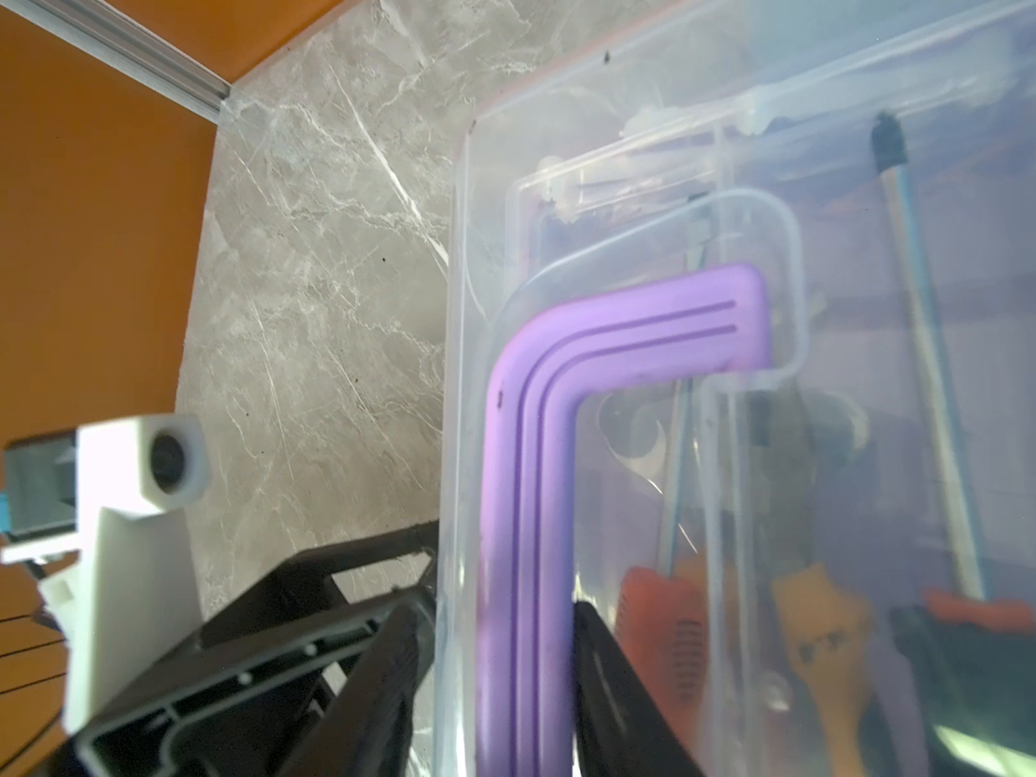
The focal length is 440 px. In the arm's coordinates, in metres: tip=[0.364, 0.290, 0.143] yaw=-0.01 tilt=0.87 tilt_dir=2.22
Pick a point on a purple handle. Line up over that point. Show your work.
Purple handle: pixel (681, 327)
Spot straight below the gripper: (486, 625)
Offset right in the picture ≈ 0.043 m
Offset up in the picture ≈ 0.055 m
Picture right, in the arm's axes = (cos(yaw), sin(yaw)) = (cos(-0.01), sin(-0.01)) = (1.000, -0.010)
Picture up, in the arm's axes = (-sin(yaw), cos(yaw)) = (0.010, 1.000)
Move = offset right * picture right + offset up * picture up = 0.043 * (1.000, -0.010) + 0.055 * (0.010, 1.000) = (0.044, 0.055) m
Goal = tip + move = (0.364, 0.290) + (0.044, 0.055) = (0.408, 0.345) m
Length of the move = sqrt(0.044^2 + 0.055^2) = 0.070 m
Lined up already (within 0.02 m)? 0.070 >= 0.02, so no
